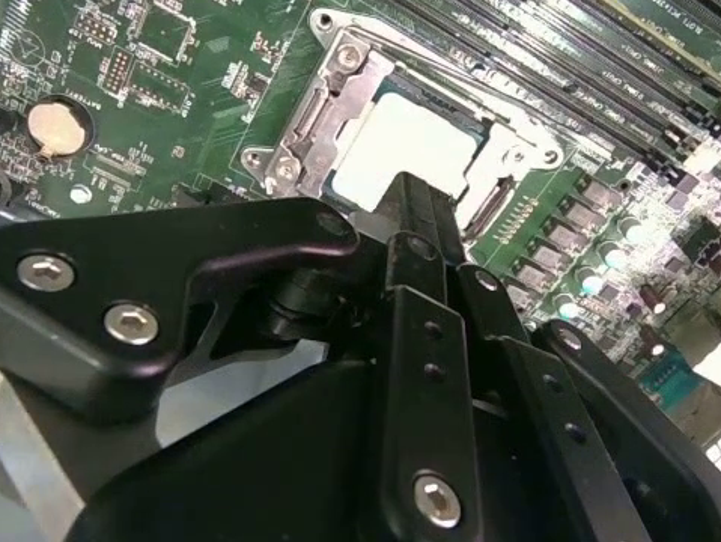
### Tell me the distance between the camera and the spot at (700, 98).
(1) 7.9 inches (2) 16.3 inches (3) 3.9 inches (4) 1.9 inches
1

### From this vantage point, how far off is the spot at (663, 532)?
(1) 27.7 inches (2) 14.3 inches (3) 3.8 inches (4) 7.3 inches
3

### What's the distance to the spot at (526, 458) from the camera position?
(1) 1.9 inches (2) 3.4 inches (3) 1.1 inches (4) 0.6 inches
2

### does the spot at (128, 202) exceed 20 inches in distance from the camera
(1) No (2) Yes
1

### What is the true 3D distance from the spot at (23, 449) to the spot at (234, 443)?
1.0 inches.

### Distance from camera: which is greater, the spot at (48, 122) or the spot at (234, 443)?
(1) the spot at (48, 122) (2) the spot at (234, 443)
1

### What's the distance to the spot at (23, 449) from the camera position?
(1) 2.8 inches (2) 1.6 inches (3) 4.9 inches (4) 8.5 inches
1

